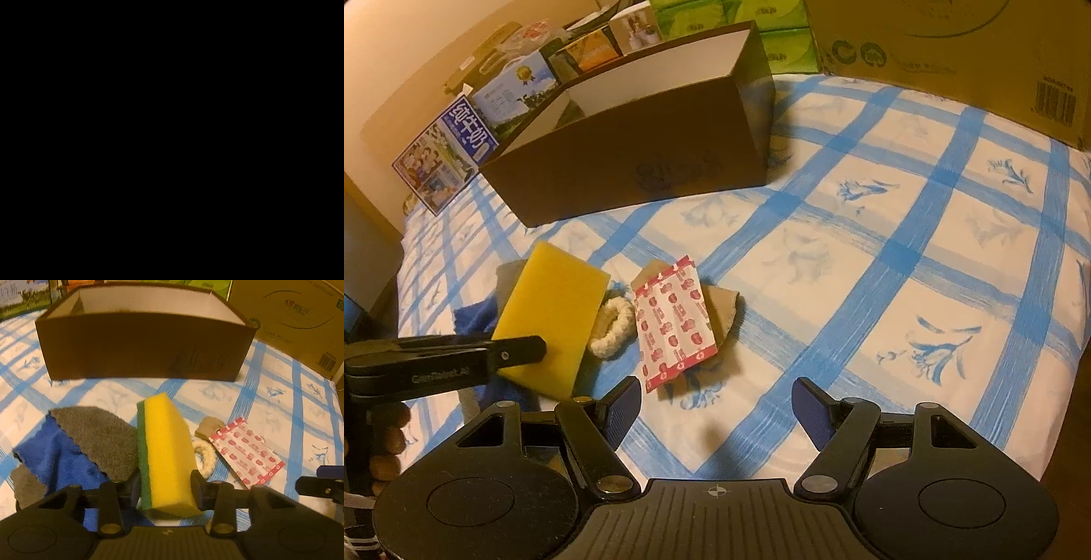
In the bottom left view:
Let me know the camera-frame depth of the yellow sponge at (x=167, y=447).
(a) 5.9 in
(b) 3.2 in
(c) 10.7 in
(a) 5.9 in

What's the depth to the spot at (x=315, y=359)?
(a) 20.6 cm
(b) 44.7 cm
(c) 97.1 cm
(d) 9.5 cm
(b) 44.7 cm

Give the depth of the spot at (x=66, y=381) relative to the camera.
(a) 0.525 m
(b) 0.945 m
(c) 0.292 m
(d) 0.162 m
(c) 0.292 m

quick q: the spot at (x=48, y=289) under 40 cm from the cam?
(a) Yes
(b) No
(b) No

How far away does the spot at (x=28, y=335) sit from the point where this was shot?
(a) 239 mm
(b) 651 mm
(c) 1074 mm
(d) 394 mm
(d) 394 mm

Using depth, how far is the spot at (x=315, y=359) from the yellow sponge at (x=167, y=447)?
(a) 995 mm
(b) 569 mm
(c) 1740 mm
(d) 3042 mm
(b) 569 mm

